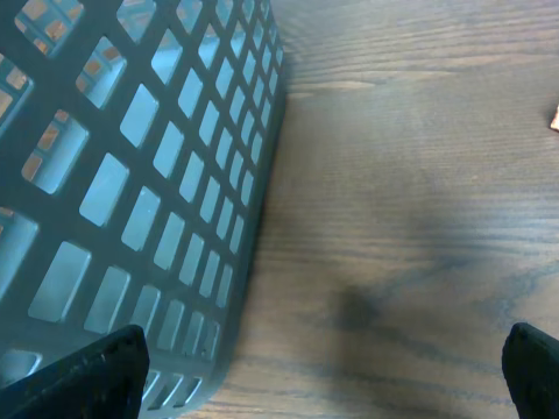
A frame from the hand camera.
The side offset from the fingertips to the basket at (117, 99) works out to 75 mm left.
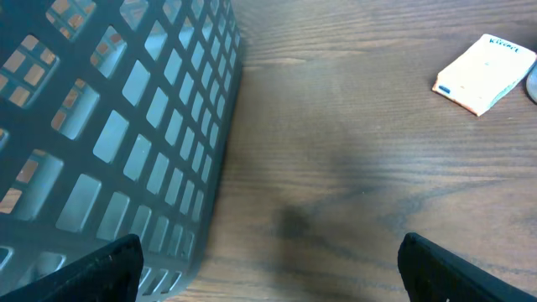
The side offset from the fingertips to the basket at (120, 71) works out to 75 mm left.
